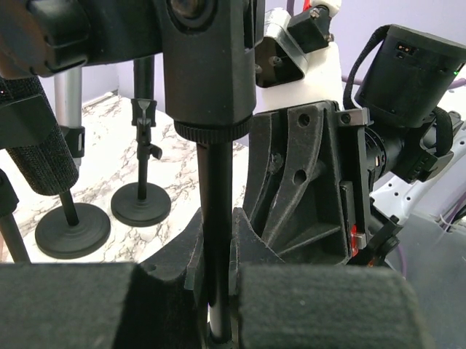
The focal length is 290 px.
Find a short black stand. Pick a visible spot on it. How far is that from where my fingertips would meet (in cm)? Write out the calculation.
Where the fingertips would meet: pixel (222, 214), depth ≈ 14.9 cm
Short black stand: pixel (70, 235), depth ≈ 45.5 cm
Forward = object depth - fingertip depth = 45.5 - 14.9 = 30.6 cm
Right of the fingertips ≈ -25.9 cm
Down from the fingertips ≈ 7.4 cm
Distance = √(forward² + right² + down²) = √(30.6² + (-25.9)² + 7.4²) = 40.8 cm
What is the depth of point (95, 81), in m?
0.833
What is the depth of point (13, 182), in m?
0.536
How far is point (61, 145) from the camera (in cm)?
22.6
